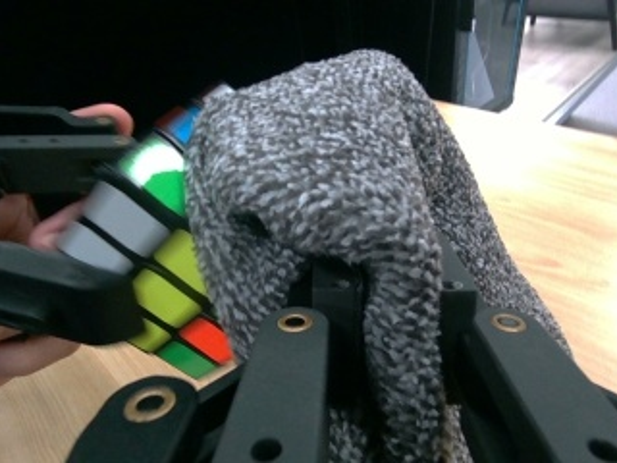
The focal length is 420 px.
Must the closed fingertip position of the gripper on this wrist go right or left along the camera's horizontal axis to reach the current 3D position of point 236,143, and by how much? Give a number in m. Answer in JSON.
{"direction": "left", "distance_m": 0.032}

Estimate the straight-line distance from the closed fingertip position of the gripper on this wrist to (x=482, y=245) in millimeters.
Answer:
36

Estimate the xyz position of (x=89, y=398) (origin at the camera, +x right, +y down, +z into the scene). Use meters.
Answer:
(-0.139, 0.106, 0.277)

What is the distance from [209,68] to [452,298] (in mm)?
1257

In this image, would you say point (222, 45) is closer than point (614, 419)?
No

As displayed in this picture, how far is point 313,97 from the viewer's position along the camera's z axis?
0.297 feet

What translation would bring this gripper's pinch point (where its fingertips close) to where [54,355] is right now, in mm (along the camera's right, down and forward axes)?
(-132, 50, 86)

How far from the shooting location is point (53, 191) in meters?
0.171

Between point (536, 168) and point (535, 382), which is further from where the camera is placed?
point (536, 168)

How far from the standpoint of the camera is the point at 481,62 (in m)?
1.848

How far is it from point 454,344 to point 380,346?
0.014 m

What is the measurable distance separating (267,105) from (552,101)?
93.64 inches

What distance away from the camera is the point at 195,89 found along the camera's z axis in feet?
3.866

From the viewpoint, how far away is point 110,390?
11.02 inches

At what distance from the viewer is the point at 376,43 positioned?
57.16 inches

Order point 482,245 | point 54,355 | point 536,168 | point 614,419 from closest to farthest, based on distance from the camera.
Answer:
point 614,419
point 482,245
point 54,355
point 536,168

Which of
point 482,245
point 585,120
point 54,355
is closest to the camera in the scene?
point 482,245

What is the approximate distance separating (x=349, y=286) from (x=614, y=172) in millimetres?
440

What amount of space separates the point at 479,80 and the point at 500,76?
0.137 meters

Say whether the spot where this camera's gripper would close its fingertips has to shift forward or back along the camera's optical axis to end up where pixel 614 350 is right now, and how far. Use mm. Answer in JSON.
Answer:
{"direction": "forward", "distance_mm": 132}

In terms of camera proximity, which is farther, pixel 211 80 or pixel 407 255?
pixel 211 80

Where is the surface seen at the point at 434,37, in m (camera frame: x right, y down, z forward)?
(0.418, -0.641, 1.349)

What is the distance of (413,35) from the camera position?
1.361 metres

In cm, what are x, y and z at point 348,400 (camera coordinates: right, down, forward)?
(0.7, 3.1, 7.7)

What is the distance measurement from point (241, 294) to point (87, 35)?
1.065 meters

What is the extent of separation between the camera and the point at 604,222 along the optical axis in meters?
0.335

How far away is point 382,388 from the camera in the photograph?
0.073 metres
